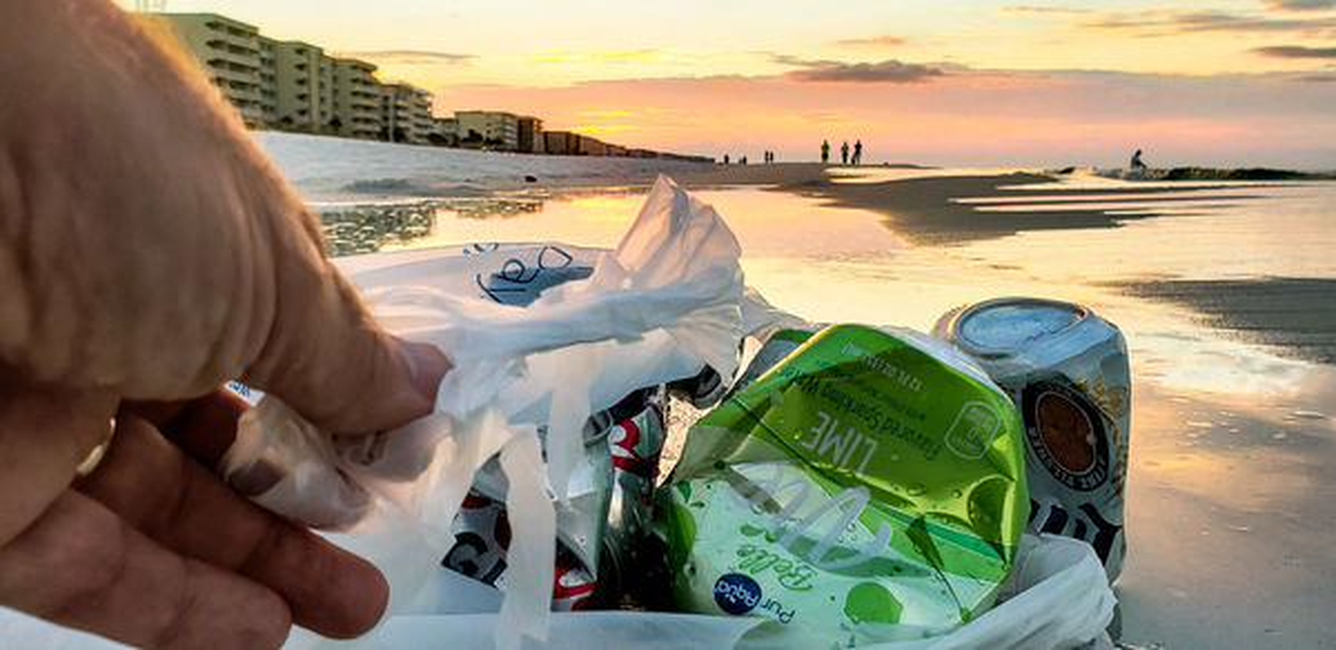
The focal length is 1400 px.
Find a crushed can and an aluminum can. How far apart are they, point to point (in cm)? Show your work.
Crushed can: at (847, 490), depth ≈ 43.1 cm
Aluminum can: at (1061, 410), depth ≈ 48.4 cm
Offset in the image plane ≈ 8.4 cm
Depth offset = 48.4 - 43.1 = 5.3 cm
Total distance = √(offset in the image plane² + depth offset²) = √(8.4² + 5.3²) = 9.9 cm
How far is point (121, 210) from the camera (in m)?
0.257
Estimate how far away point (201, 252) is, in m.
0.267
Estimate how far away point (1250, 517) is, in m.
0.542
